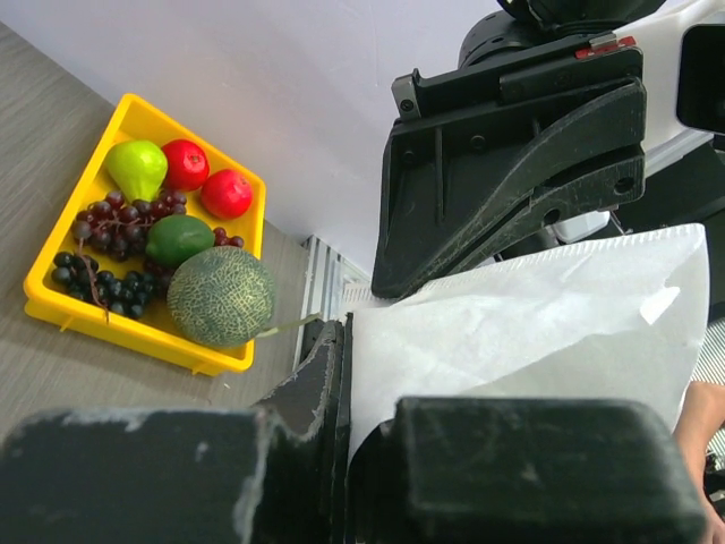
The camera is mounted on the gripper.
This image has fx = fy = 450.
> Drag the paper at (564, 339) horizontally toward the nearest side edge of the frame. Which of its sides is at the front, right or left?
right
> Suppose the photo fades out column by column, beginning on the right. Is the paper at (564, 339) gone before the middle of the picture?
yes
> Would the yellow tray at (154, 337) appear on the left or right if this photo were shown mirrored?
right
